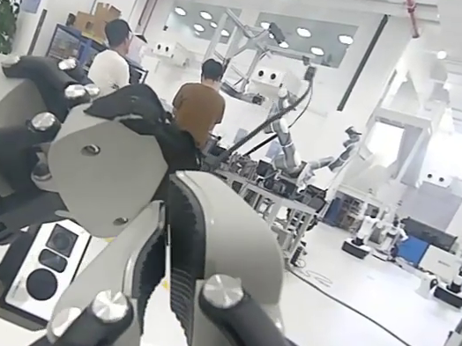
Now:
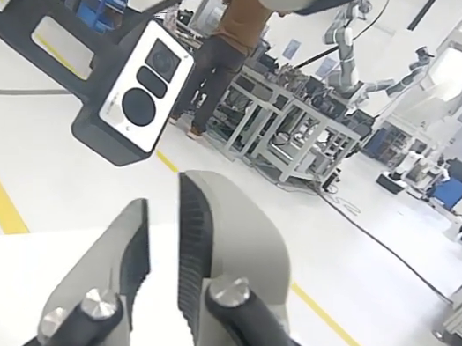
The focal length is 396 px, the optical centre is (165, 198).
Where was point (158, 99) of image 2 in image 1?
[59, 274]
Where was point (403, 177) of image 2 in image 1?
[365, 241]
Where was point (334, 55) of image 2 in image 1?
[275, 142]
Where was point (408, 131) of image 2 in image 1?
[360, 198]
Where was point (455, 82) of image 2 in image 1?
[389, 150]
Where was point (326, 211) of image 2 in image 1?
[298, 286]
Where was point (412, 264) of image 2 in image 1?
[392, 328]
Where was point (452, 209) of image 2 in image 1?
[418, 266]
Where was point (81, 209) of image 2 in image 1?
hidden
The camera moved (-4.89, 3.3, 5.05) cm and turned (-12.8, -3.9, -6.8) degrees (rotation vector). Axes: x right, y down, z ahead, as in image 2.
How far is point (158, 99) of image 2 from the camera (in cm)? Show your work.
Same point in image 1: (59, 274)
Lens distortion: small
With the camera's turn undone = (59, 274) rotated by (12.8, 3.9, 6.8) degrees = (86, 173)
Shift in y = 173 − 99 = 74 px
Pixels from centre = 173 − 198 = -25 px
Depth = (focal length × move down − pixels from centre × move ahead) ÷ shift = (396 × 3.3 − (-25) × 5.05) ÷ 74 = (1306.8 − (-126.25)) ÷ 74 = 1433.05 ÷ 74 = 19.4 cm
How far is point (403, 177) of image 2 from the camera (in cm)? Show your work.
Same point in image 1: (365, 241)
Lens distortion: small
With the camera's turn undone = (365, 241) rotated by (12.8, 3.9, 6.8) degrees = (397, 178)
Shift in x = 397 − 403 = -6 px, too small to triangulate
Depth ≈ 603.5 cm
